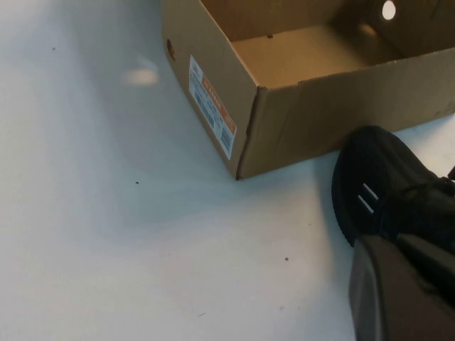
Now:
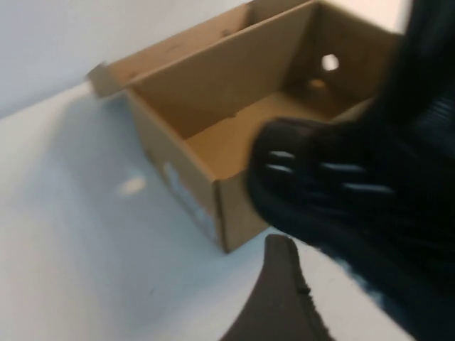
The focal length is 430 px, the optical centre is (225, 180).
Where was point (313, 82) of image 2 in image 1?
[364, 27]
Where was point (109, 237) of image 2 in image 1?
[106, 125]
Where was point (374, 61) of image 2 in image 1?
[444, 19]
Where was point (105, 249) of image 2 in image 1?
[99, 135]
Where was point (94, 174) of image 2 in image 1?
[101, 52]
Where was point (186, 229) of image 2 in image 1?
[194, 140]
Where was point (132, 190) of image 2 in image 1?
[142, 82]
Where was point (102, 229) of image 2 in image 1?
[100, 113]
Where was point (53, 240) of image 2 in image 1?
[41, 109]
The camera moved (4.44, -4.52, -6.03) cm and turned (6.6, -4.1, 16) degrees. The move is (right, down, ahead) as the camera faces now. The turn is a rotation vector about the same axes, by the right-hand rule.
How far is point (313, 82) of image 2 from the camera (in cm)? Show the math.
In image 1: (364, 27)
Lens distortion: small
Corrected for the turn = (364, 27) rotated by (-6.6, 4.1, -16) degrees = (352, 42)
Parallax in y = 42 − 82 = -40 px
Pixels from centre = 42 − 180 = -138 px
Depth = (focal length × move down − pixels from centre × move ahead) / parallax = (430 × (-4.52) − (-138) × (-6.03)) / (-40) = (-1943.6 − 832.14) / (-40) = -2775.74 / (-40) = 69.4 cm
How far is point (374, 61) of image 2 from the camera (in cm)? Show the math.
In image 1: (444, 19)
Lens distortion: small
Corrected for the turn = (444, 19) rotated by (-6.6, 4.1, -16) degrees = (427, 11)
Parallax in x = 427 − 374 = 53 px
Pixels from centre = 427 − 225 = 202 px
Depth = (focal length × move right − pixels from centre × move ahead) / parallax = (430 × 4.44 − 202 × (-6.03)) / 53 = (1909.2 − (-1218.06)) / 53 = 3127.26 / 53 = 59.0 cm
